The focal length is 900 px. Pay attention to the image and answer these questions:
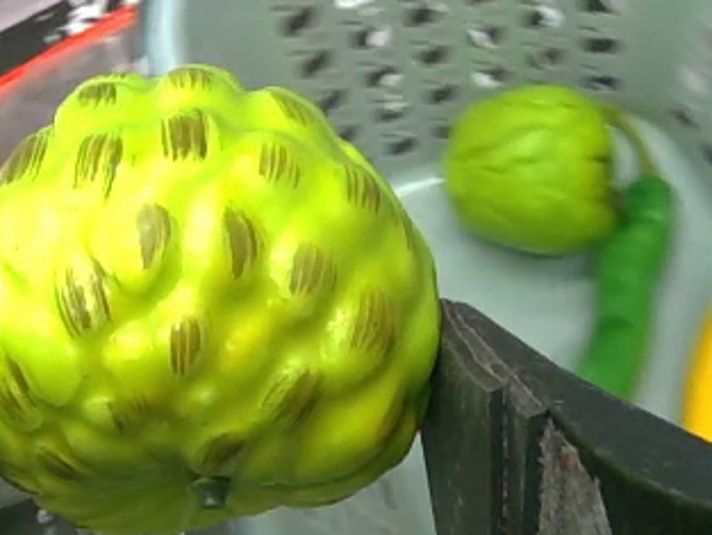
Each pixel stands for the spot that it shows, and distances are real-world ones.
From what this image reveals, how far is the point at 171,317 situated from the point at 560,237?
263mm

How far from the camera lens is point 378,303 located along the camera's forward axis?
118 mm

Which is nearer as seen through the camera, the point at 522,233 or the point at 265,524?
the point at 265,524

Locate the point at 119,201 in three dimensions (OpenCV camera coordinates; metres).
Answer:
(-0.029, -0.008, 0.109)

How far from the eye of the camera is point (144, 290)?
105 mm

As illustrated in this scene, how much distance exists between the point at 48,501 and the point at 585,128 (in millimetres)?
263

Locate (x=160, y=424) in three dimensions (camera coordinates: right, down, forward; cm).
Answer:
(-2.4, 1.9, 10.9)

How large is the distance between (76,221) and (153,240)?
0.038 feet

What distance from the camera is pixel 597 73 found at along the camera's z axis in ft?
1.25

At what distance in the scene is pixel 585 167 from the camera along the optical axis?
337mm

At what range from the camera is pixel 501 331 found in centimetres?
12.8

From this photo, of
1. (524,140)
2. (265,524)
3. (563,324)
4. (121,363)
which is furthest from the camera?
(563,324)

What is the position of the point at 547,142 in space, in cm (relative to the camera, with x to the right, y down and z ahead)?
(6.9, -4.6, 33.5)

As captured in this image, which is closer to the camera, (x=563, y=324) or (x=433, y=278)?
(x=433, y=278)

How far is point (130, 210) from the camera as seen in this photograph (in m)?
0.11

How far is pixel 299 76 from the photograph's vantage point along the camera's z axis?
337 millimetres

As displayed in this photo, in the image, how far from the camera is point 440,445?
0.14 metres

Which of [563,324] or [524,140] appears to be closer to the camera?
[524,140]

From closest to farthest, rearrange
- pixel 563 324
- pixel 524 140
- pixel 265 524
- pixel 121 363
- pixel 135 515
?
pixel 121 363 < pixel 135 515 < pixel 265 524 < pixel 524 140 < pixel 563 324

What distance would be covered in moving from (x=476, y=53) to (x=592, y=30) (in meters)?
0.05

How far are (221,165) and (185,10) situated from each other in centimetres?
17.2

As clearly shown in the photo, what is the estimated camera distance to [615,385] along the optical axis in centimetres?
31.7
